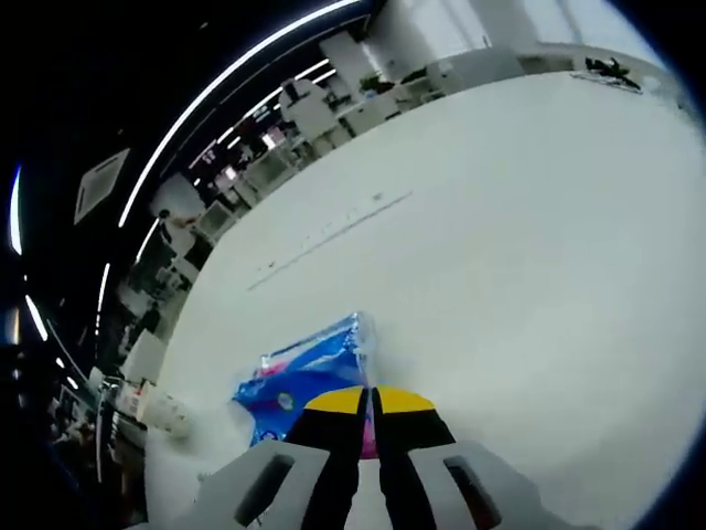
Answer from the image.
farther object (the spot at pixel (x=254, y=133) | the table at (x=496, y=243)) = The spot at pixel (x=254, y=133)
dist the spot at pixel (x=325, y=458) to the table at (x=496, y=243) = 187 mm
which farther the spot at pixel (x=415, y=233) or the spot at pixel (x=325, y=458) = The spot at pixel (x=415, y=233)
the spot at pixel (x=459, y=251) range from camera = 188 mm
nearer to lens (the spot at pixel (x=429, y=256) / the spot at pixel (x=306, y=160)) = The spot at pixel (x=429, y=256)
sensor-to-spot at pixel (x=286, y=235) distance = 423 mm
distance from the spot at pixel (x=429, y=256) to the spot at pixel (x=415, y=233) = 41 mm
